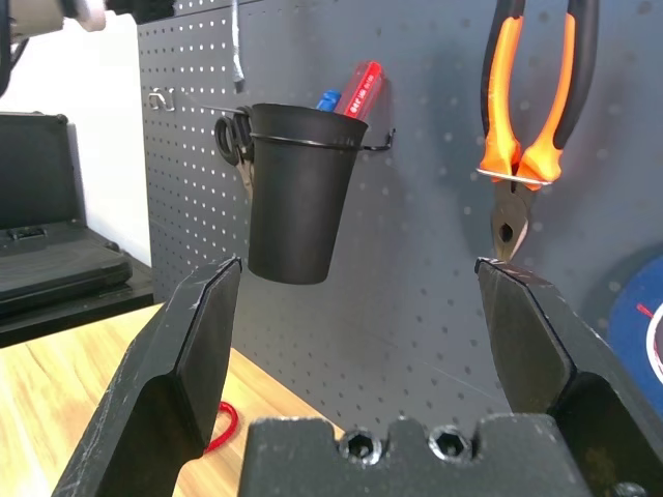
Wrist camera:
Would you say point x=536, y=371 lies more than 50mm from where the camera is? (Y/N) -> Y
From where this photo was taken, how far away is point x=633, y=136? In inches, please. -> 8.7in, roughly.
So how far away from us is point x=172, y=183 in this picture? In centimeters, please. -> About 61.1cm.
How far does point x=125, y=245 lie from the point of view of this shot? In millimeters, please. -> About 1134mm.
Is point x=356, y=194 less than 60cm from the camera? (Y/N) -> Y
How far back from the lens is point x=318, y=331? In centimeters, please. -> Looks like 43.1cm.
